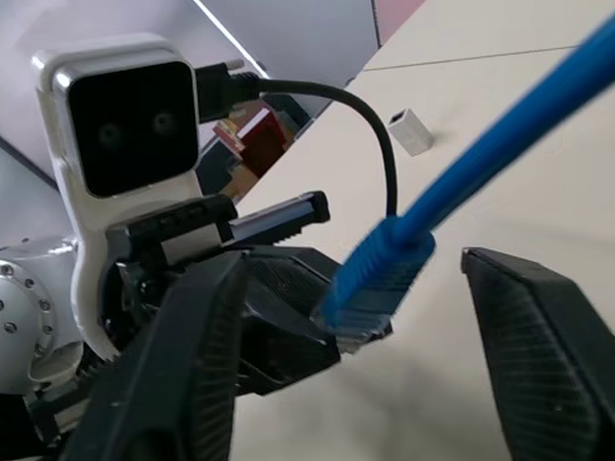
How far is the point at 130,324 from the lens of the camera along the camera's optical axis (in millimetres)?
183

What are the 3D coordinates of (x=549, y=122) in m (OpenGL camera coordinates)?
(0.029, 0.013, -0.064)

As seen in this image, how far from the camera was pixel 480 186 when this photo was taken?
7.3cm

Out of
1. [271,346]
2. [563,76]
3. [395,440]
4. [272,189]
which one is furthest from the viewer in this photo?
[272,189]

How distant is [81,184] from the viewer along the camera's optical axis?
16.8 cm

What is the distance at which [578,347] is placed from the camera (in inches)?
2.57

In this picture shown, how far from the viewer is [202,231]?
0.189m

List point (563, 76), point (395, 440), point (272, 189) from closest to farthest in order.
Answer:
point (563, 76), point (395, 440), point (272, 189)

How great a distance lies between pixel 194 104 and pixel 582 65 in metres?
0.133

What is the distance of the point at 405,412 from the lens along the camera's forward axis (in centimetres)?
25.5

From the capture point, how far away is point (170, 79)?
0.536 feet

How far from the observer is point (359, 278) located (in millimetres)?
102

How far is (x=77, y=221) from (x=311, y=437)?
185 millimetres

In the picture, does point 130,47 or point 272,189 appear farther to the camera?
point 272,189

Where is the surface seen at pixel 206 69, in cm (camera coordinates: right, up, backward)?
(-3.5, 5.6, -18.2)

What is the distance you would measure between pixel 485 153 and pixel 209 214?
0.137 m

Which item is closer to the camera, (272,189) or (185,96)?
(185,96)

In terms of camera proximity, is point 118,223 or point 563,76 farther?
point 118,223

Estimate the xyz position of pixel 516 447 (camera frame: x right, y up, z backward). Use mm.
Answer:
(32, -33, -81)

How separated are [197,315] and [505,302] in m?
0.047

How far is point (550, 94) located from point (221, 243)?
150 millimetres

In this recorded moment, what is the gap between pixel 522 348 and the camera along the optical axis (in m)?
0.075

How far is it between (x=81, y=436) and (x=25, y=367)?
23.4 cm
